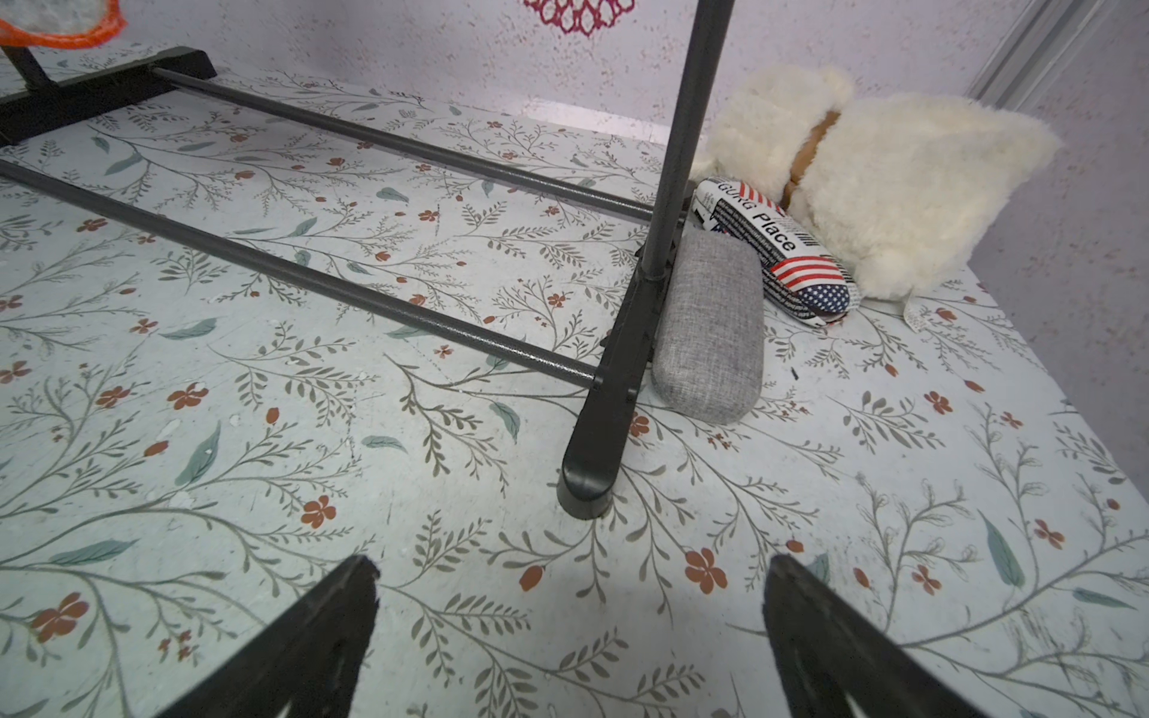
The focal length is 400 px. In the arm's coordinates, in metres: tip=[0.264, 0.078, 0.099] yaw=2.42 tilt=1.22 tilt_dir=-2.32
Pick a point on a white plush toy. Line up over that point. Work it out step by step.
White plush toy: pixel (895, 175)
Spot straight below the gripper: (554, 654)
Error right in the picture ~ 0.226 m
Error up in the picture ~ 0.250 m
Picture right, in the arm's axes = (cos(yaw), sin(yaw)) = (cos(2.42), sin(2.42)) = (-0.751, 0.661)
Picture up, in the arm's axes = (-sin(yaw), cos(yaw)) = (-0.661, -0.751)
Move = error right * picture right + error up * picture up = 0.226 * (-0.751, 0.661) + 0.250 * (-0.661, -0.751) = (-0.335, -0.038) m
New position = tip + move = (0.264, 0.078) + (-0.335, -0.038) = (-0.071, 0.040) m
Length of the move = sqrt((-0.335)**2 + (-0.038)**2) = 0.337 m
Lined up to begin with (within 0.02 m)? 0.337 >= 0.02, so no
